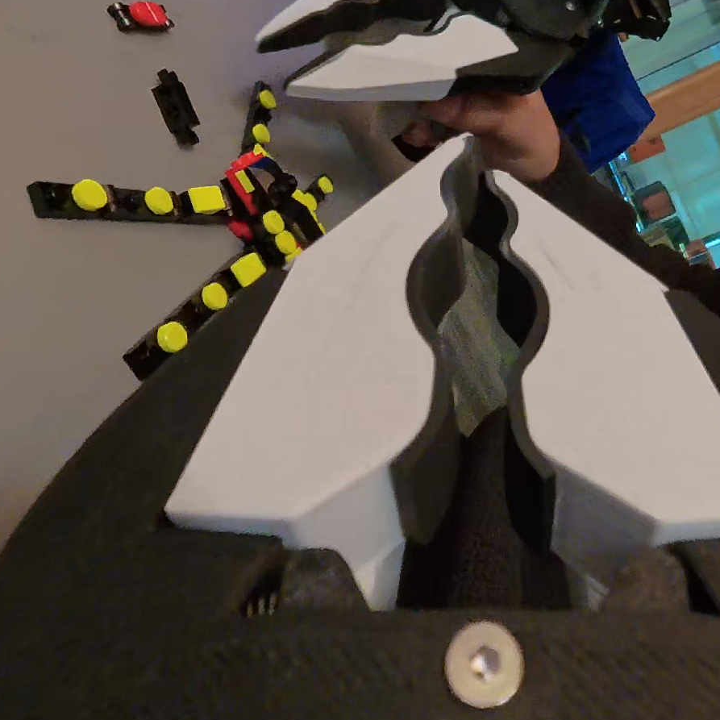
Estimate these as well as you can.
Input: need distance the point at (371,58) to the point at (343,202)
Give it in cm. Number only.
Output: 10.7
Input: Between the point at (230,564) and the point at (314,379), how far is it? Give it in cm. Number only.
Output: 2.3
Input: What is the distance between the point at (528,314) and the point at (362,719), measured point to point? Give it in cm. Number only.
Output: 5.7
Input: Tell me the distance from the viewpoint to the point at (528,314). Give it in cm. Number only.
Output: 9.5
Input: what depth is the point at (83,474) at
Give it in cm. Number only.
Output: 8.0
Input: Find the distance between the point at (362,719) and the camera. Give it in cm. Number only.
Output: 5.5
Input: Please report the distance between the lens and the point at (314,379). Give it in cm. Number only.
Output: 8.5
